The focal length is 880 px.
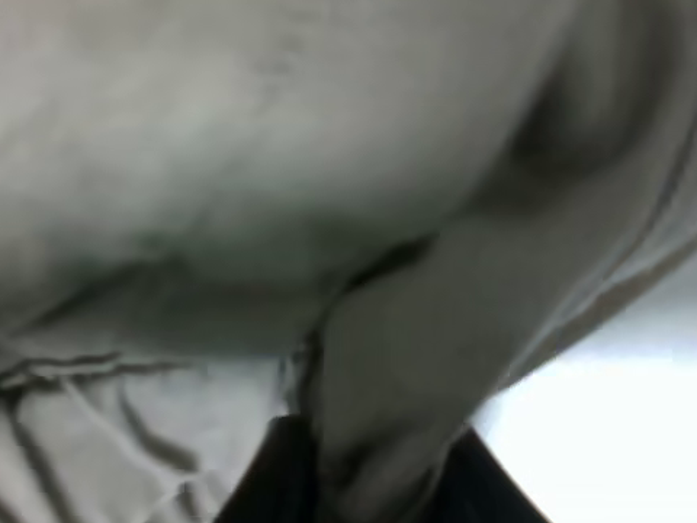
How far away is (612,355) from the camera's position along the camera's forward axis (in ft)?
0.449

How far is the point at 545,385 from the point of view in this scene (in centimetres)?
14.1

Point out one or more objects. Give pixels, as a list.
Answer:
- cloth [382,392]

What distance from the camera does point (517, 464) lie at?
146 millimetres

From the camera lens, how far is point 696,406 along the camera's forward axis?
137mm

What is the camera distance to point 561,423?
5.60 inches

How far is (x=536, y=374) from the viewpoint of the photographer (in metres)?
0.141

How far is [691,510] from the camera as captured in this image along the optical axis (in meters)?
0.143
